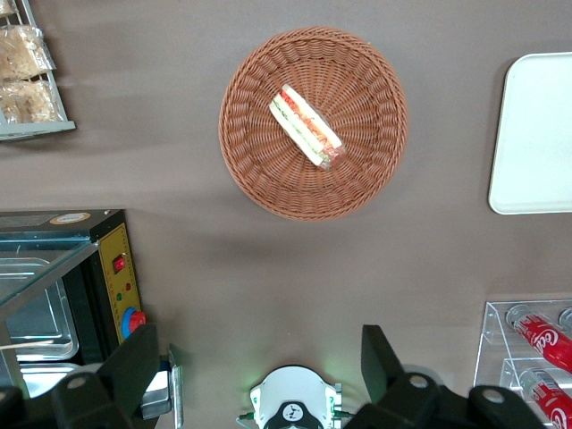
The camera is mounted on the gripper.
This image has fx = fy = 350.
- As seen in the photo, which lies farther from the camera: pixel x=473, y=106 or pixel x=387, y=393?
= pixel x=473, y=106
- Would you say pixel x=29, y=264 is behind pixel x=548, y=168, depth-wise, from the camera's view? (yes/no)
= no
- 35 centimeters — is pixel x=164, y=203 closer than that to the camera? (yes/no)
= no
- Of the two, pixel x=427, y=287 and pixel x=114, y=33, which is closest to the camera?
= pixel x=114, y=33
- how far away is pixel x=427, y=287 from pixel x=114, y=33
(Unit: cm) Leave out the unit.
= 71.2
